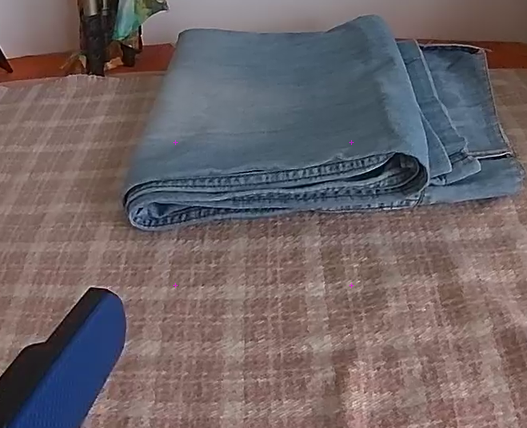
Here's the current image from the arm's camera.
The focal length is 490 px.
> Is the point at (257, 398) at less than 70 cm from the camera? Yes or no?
yes
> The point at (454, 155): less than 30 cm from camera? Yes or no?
no
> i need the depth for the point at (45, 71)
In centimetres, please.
approx. 56.7 cm
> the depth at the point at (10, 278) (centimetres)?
approx. 33.6 cm
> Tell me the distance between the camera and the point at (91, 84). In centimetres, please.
approx. 53.3 cm
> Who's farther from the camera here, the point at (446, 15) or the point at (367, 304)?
the point at (446, 15)
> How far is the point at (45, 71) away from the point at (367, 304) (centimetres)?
approx. 48.6 cm
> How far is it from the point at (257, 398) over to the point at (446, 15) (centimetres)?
approx. 54.9 cm
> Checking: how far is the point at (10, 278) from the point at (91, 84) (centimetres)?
approx. 27.7 cm
